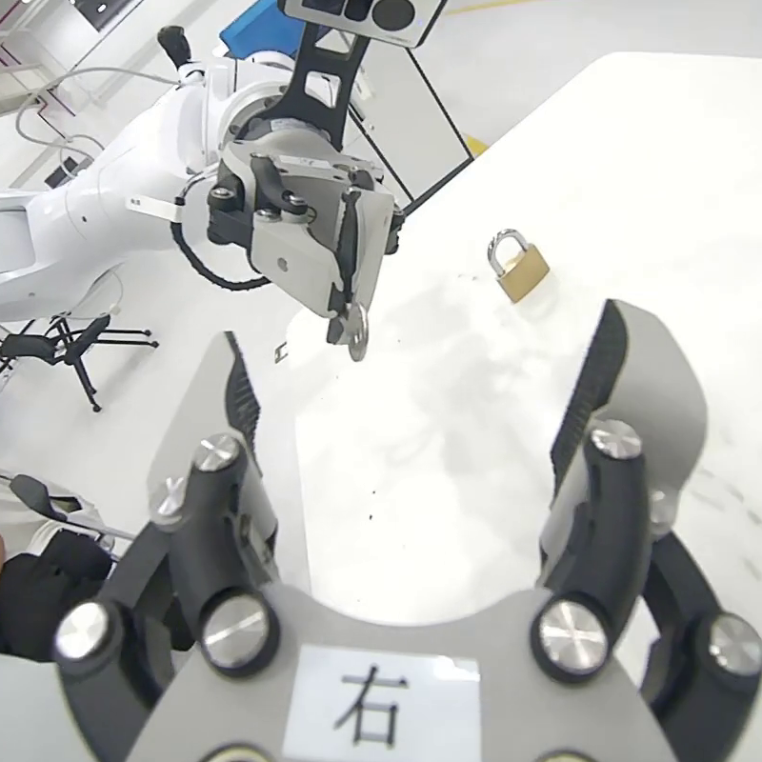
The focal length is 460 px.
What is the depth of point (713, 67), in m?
0.43
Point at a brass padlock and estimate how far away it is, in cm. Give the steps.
Pixel: (525, 271)
Opposite edges: (497, 275), (536, 247)
Apparent size = sqrt((536 - 497)^2 + (275 - 247)^2) = 48 px
Actual size ≈ 3.9 cm
Distance from the camera = focal length * actual size / apparent size = 460 * 3.9 / 48 = 37.4 cm
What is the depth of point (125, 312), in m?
4.55
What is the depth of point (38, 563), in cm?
101.9
